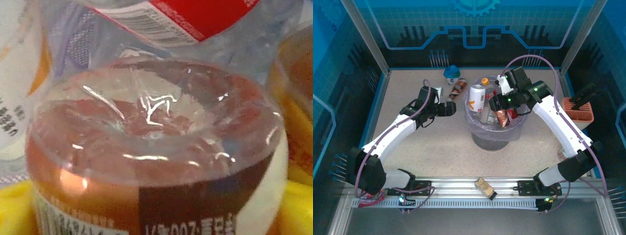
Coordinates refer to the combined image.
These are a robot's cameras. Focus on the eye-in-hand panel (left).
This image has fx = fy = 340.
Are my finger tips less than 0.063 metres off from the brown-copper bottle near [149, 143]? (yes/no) yes
